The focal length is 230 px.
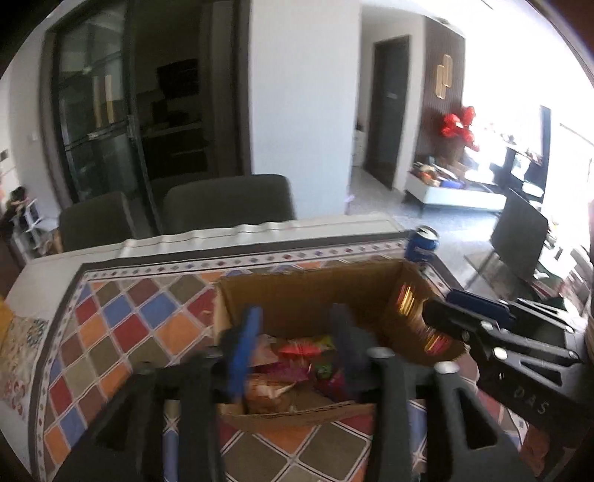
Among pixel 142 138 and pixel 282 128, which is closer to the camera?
pixel 282 128

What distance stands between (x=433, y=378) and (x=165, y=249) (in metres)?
0.59

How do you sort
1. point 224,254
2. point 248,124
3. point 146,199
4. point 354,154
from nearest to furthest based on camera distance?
point 224,254
point 248,124
point 146,199
point 354,154

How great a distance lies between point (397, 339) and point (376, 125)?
345.2 centimetres

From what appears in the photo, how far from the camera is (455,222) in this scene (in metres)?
2.12

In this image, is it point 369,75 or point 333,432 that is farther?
point 369,75

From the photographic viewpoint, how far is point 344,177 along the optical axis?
1.38m

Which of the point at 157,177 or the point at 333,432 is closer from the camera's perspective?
the point at 333,432

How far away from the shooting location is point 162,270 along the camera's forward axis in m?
0.45

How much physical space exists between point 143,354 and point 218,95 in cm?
136.6

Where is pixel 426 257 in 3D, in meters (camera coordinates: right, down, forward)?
(0.254, 0.010, 0.388)

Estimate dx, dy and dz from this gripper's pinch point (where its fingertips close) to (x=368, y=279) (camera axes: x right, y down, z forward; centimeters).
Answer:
(9.0, -0.2, 13.7)

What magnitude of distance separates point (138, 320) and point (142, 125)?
11.405 feet

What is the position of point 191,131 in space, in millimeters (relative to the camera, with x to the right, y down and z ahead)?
(-1408, -1644, 2569)

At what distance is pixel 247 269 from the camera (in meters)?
0.46

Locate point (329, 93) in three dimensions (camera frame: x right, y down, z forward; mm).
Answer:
(194, -870, 1021)

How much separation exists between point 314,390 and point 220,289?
7.23 inches

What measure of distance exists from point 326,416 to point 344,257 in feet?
1.22

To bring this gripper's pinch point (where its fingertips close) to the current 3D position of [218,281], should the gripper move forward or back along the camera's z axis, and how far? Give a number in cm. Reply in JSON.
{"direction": "forward", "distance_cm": 9.7}

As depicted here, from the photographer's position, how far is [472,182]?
2173 millimetres

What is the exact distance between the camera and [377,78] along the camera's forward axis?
239.6 cm

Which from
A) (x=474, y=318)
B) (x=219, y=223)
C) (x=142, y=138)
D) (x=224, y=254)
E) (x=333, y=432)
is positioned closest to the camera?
(x=474, y=318)

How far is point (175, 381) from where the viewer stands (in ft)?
0.21

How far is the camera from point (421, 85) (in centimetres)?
160.0

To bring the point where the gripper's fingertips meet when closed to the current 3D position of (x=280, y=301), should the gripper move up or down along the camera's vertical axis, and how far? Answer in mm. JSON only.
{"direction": "down", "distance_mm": 24}

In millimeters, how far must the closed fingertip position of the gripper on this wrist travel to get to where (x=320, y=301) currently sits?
154

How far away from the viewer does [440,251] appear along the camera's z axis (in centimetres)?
170.8
